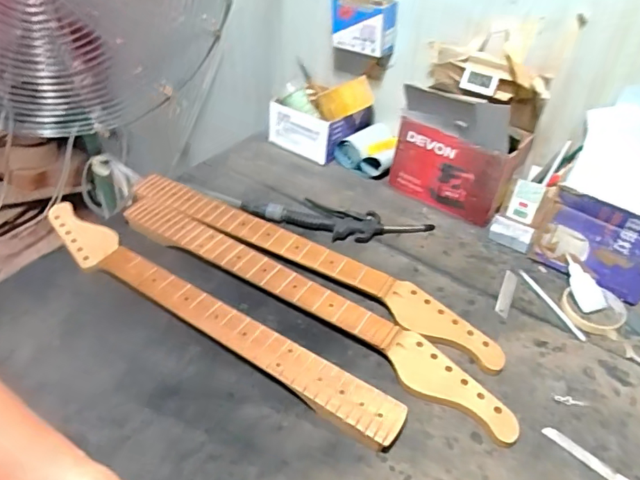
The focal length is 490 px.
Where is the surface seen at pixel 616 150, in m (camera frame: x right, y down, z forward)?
(0.454, -0.137, 0.754)

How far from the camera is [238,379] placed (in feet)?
1.978

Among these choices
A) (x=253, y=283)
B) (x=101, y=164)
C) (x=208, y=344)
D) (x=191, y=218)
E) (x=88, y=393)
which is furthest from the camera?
(x=101, y=164)

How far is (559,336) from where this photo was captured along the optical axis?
26.67 inches

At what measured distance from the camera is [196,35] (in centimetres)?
107.5

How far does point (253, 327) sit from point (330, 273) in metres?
0.147

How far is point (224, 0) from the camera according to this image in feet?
3.404

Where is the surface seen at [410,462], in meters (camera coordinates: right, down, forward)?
(0.100, 0.246, 0.544)

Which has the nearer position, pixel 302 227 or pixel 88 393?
pixel 88 393

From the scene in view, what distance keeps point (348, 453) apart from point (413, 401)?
0.350 ft

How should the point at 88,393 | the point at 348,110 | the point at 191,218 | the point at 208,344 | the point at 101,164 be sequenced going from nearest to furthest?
the point at 88,393, the point at 208,344, the point at 191,218, the point at 348,110, the point at 101,164

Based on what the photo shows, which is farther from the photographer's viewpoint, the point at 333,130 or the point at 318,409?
the point at 333,130

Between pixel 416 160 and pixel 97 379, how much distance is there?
0.593 metres

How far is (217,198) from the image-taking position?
0.832 metres

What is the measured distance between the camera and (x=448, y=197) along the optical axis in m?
0.853

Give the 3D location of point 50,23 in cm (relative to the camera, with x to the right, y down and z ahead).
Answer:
(-53.8, -43.2, 98.2)

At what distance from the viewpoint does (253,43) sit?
3.820 ft

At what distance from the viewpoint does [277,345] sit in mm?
621

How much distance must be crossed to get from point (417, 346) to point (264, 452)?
0.233 metres

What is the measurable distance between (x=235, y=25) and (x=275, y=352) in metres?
0.836

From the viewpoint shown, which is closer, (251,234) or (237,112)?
(251,234)

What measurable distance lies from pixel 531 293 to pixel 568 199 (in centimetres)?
14.7

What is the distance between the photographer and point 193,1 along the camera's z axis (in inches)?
40.20
